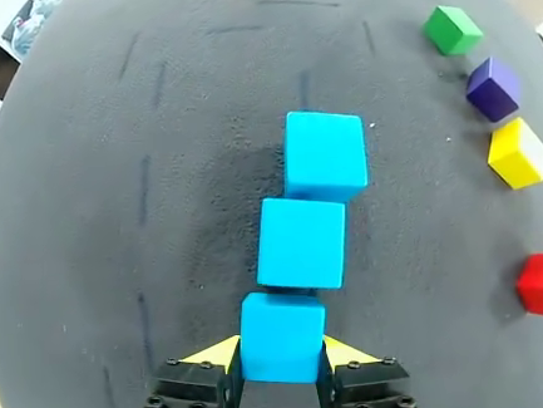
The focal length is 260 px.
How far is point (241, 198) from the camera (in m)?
0.119
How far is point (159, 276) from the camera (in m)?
0.116
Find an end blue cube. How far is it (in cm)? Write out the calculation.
Location: (280, 337)
Endpoints: (239, 335), (322, 341)
Span in the image = √((322 − 239)² + (341 − 335)²) = 83 px
Actual span ≈ 3.0 cm
Distance = focal length × actual span ÷ span in the image = 260 × 3.0 ÷ 83 = 9.4 cm
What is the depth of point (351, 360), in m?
0.081
